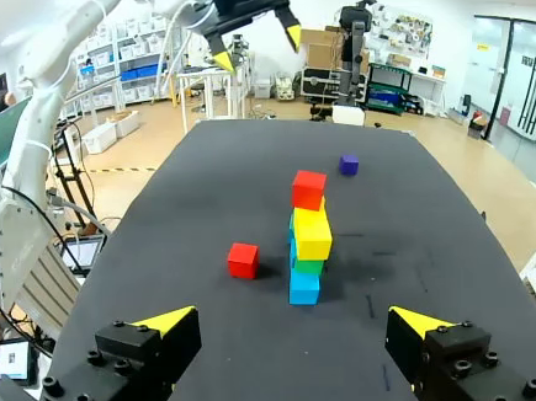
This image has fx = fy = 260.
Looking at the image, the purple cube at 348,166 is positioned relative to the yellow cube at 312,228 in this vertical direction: up.
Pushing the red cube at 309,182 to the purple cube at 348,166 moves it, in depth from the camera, farther
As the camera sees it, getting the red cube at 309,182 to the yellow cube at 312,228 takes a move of 0.2cm right, 4.6cm down and 0.9cm back.
